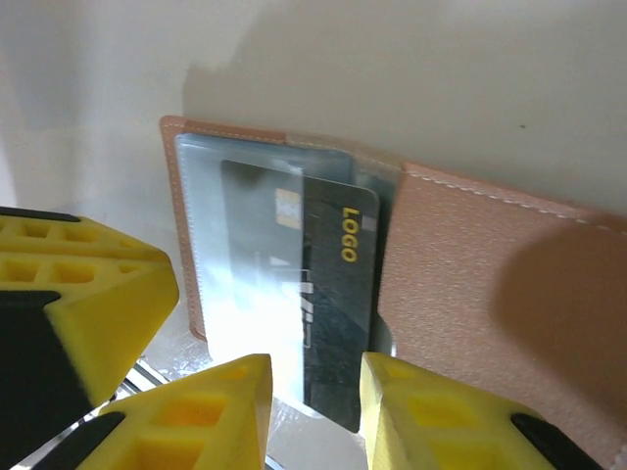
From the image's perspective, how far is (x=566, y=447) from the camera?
55 mm

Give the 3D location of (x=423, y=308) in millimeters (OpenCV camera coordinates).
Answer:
(31, 20, 105)

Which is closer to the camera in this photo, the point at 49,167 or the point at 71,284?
the point at 71,284

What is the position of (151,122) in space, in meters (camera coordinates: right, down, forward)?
(-0.066, -0.046, 0.158)

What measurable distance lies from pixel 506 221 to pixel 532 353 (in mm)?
33

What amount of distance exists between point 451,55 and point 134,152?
0.470 ft

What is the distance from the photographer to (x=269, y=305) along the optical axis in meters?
0.129

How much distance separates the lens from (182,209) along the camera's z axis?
161 millimetres

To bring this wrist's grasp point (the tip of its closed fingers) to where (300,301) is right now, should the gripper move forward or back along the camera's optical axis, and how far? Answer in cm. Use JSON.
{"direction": "forward", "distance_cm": 2.5}

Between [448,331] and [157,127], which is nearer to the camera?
[448,331]

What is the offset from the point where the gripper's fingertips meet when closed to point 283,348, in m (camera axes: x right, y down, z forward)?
(-0.011, 0.005, 0.038)

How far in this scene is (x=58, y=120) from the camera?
211 millimetres

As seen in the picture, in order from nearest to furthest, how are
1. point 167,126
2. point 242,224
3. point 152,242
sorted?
point 242,224 → point 167,126 → point 152,242

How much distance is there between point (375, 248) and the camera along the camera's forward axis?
0.105m

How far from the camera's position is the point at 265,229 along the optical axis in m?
0.116

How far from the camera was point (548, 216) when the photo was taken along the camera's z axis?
0.082 meters

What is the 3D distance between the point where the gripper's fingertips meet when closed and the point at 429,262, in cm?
4.0

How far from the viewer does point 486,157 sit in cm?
8.6

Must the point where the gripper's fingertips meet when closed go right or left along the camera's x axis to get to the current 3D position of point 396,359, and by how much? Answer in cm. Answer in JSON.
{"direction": "right", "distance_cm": 1.7}

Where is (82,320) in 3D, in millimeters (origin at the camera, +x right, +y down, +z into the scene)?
(-56, 21, 94)

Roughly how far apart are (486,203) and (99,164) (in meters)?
0.189

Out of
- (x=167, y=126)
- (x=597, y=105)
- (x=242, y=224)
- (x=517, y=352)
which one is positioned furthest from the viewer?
(x=167, y=126)

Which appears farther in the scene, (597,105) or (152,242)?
(152,242)

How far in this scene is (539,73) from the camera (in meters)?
0.074

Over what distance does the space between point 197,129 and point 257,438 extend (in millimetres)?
107

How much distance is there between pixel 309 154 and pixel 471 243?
0.155ft
